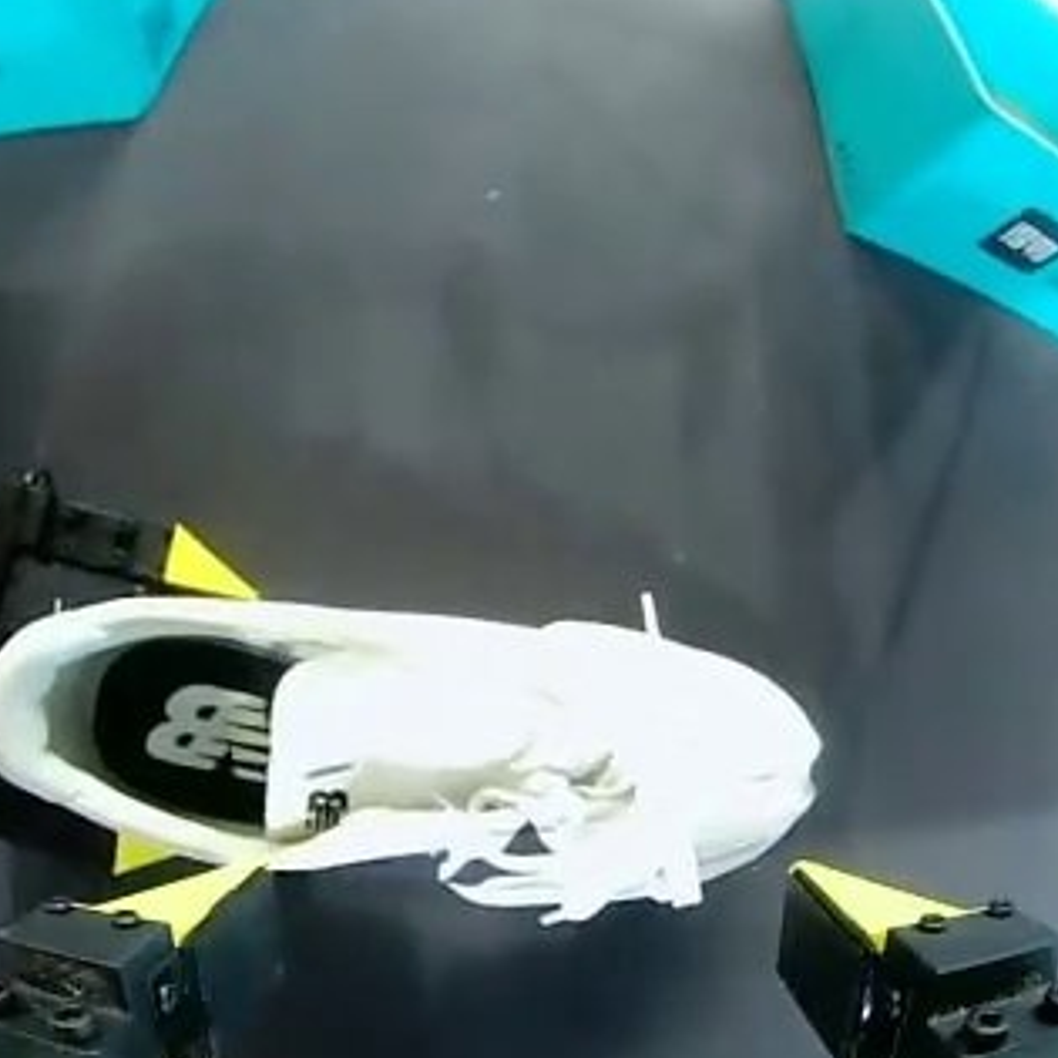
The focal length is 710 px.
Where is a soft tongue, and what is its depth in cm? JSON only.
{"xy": [374, 730], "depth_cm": 18.0}
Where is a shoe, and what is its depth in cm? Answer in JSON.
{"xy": [576, 767], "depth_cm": 20.8}
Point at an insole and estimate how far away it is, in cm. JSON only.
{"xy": [183, 700], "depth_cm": 21.6}
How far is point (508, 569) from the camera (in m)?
0.291
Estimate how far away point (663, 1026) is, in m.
0.288
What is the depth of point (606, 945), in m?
0.286
